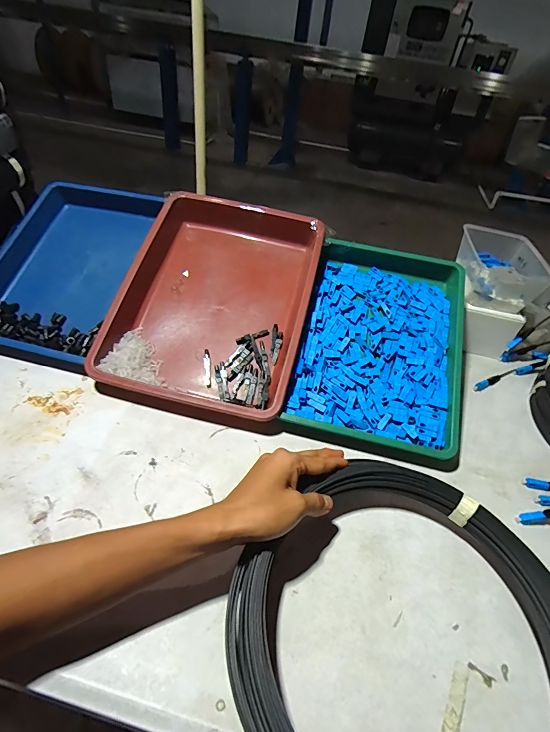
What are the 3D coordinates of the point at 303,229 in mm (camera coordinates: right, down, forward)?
(48, -229, 618)

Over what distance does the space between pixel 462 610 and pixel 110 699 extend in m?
0.32

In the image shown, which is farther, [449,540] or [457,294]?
[457,294]

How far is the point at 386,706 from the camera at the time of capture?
0.30m

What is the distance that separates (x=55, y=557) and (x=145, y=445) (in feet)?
0.61

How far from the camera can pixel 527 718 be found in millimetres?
302

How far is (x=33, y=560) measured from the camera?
27.0cm

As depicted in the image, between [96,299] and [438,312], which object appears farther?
[96,299]

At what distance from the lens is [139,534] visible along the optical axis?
0.958ft

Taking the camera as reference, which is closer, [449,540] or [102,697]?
[102,697]

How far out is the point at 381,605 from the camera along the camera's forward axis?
0.35 metres

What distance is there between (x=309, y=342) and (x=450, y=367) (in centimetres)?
20.0

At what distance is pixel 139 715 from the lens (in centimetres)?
28.1

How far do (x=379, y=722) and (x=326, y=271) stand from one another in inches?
21.09

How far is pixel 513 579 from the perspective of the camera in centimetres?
35.8

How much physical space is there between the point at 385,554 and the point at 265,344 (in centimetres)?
31.2

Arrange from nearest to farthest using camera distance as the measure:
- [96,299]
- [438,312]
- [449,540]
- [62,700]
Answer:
[62,700]
[449,540]
[438,312]
[96,299]

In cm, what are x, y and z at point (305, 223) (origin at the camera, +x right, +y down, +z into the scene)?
(5.0, -23.5, 61.1)

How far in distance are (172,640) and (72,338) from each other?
0.41 metres

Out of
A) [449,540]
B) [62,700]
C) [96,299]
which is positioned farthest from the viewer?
[96,299]

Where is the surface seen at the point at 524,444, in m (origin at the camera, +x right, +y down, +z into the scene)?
(0.350, 0.110, 0.517)

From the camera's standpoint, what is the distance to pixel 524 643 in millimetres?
342

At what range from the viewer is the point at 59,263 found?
62.7 cm
